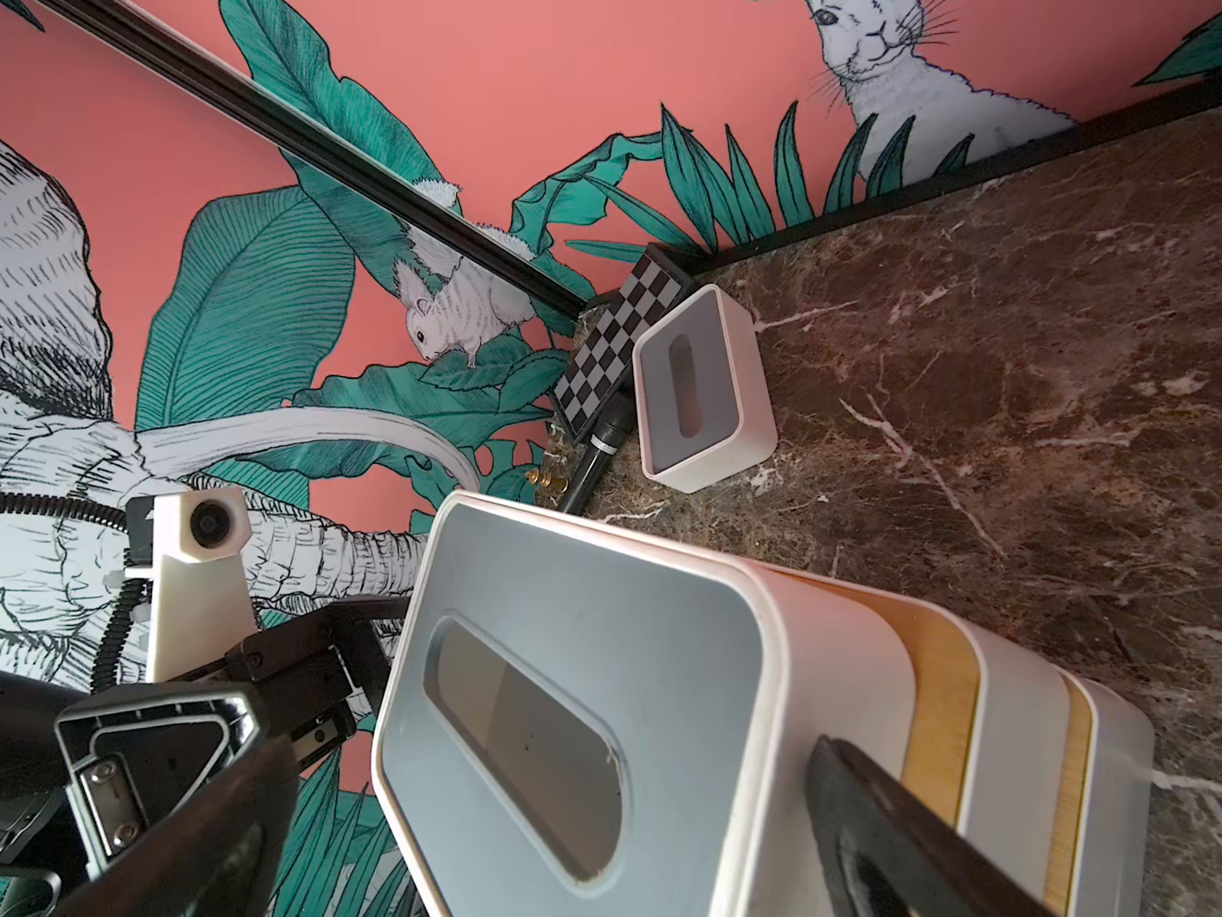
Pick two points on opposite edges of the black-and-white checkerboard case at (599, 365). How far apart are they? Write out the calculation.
Physical size ≈ 24.3 cm
Edge pixels: (560, 421), (672, 264)
Apparent size = √((672 − 560)² + (421 − 264)²) = 193 px
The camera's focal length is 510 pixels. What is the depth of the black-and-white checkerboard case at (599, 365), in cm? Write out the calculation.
Distance from the camera = focal length × physical size ÷ apparent size = 510 × 24.3 ÷ 193 = 64.2 cm
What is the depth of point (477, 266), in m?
0.807
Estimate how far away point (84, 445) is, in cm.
55.7
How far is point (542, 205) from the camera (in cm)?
66.9
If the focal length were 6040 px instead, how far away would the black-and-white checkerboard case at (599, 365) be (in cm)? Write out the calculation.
Distance from the camera = focal length × physical size ÷ apparent size = 6040 × 24.3 ÷ 193 = 760.5 cm
